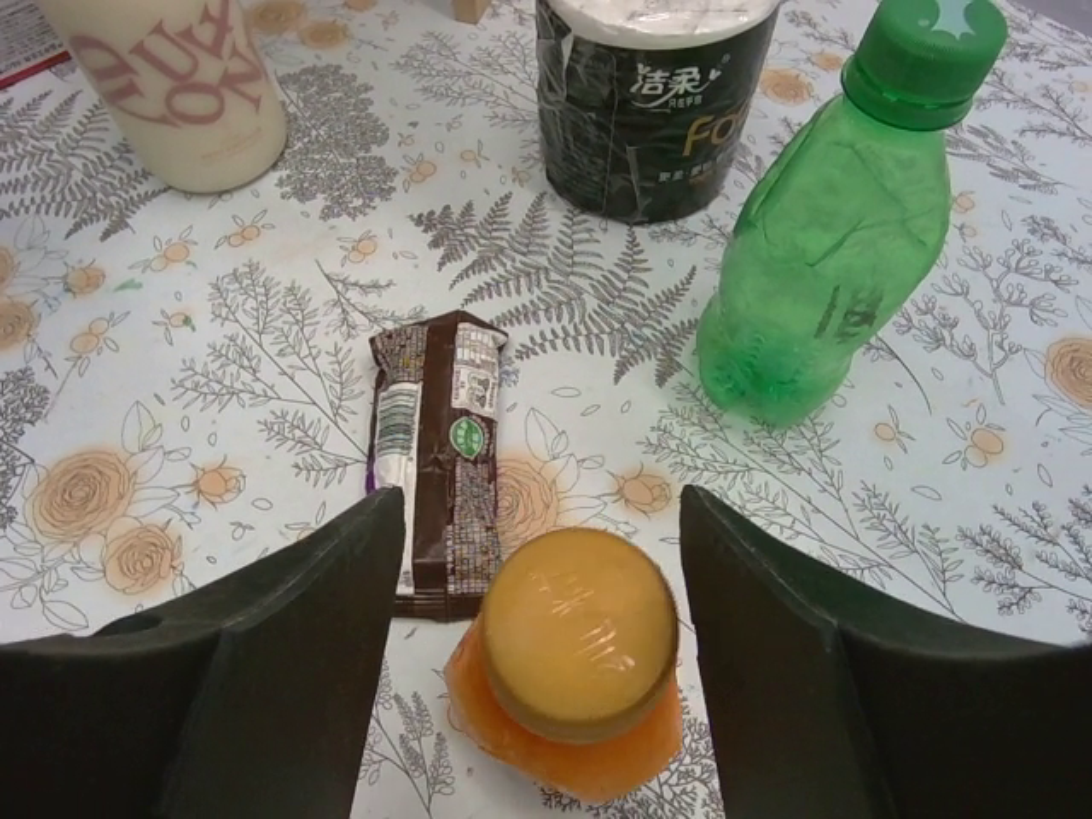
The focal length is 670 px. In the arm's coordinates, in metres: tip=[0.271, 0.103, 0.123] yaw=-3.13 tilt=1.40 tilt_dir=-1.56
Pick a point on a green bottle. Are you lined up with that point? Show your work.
Green bottle: at (840, 231)
Spot straight below the gripper: (542, 621)
Gap right in the image ≈ 0.084 m
Gap up in the image ≈ 0.080 m
Image right, in the arm's axes = (cos(yaw), sin(yaw)) = (cos(-3.13), sin(-3.13)) = (-1.000, -0.012)
Image up, in the arm's axes = (-sin(yaw), cos(yaw)) = (0.012, -1.000)
Move = gap right × image right + gap up × image up = 0.084 × (-1.000, -0.012) + 0.080 × (0.012, -1.000) = (-0.083, -0.081) m
Target = tip + move = (0.271, 0.103) + (-0.083, -0.081) = (0.188, 0.022) m
Length of the move = √((-0.083)² + (-0.081)²) = 0.116 m
Lined up (within 0.02 m)? 0.116 ≥ 0.02, so no
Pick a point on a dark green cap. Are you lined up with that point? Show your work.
Dark green cap: at (915, 72)
Spot straight below the gripper: (542, 621)
Gap right in the image ≈ 0.087 m
Gap up in the image ≈ 0.087 m
Image right, in the arm's axes = (cos(yaw), sin(yaw)) = (cos(-3.13), sin(-3.13)) = (-1.000, -0.012)
Image up, in the arm's axes = (-sin(yaw), cos(yaw)) = (0.012, -1.000)
Move = gap right × image right + gap up × image up = 0.087 × (-1.000, -0.012) + 0.087 × (0.012, -1.000) = (-0.086, -0.088) m
Target = tip + move = (0.271, 0.103) + (-0.086, -0.088) = (0.185, 0.015) m
Length of the move = √((-0.086)² + (-0.088)²) = 0.123 m
Lined up (within 0.02 m)? 0.123 ≥ 0.02, so no
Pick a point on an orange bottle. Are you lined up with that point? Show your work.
Orange bottle: at (563, 686)
Spot straight below the gripper: (542, 621)
Gap right in the image ≈ 0.005 m
Gap up in the image ≈ -0.040 m
Image right, in the arm's axes = (cos(yaw), sin(yaw)) = (cos(-3.13), sin(-3.13)) = (-1.000, -0.012)
Image up, in the arm's axes = (-sin(yaw), cos(yaw)) = (0.012, -1.000)
Move = gap right × image right + gap up × image up = 0.005 × (-1.000, -0.012) + (-0.040) × (0.012, -1.000) = (-0.005, 0.040) m
Target = tip + move = (0.271, 0.103) + (-0.005, 0.040) = (0.266, 0.143) m
Length of the move = √((-0.005)² + 0.040²) = 0.040 m
Lined up (within 0.02 m)? 0.040 ≥ 0.02, so no
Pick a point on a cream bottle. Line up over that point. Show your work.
Cream bottle: at (176, 69)
Spot straight below the gripper: (542, 621)
Gap right in the image ≈ -0.159 m
Gap up in the image ≈ 0.217 m
Image right, in the arm's axes = (cos(yaw), sin(yaw)) = (cos(-3.13), sin(-3.13)) = (-1.000, -0.012)
Image up, in the arm's axes = (-sin(yaw), cos(yaw)) = (0.012, -1.000)
Move = gap right × image right + gap up × image up = -0.159 × (-1.000, -0.012) + 0.217 × (0.012, -1.000) = (0.162, -0.215) m
Target = tip + move = (0.271, 0.103) + (0.162, -0.215) = (0.433, -0.112) m
Length of the move = √(0.162² + (-0.215)²) = 0.269 m
Lined up already (within 0.02 m)? 0.269 ≥ 0.02, so no
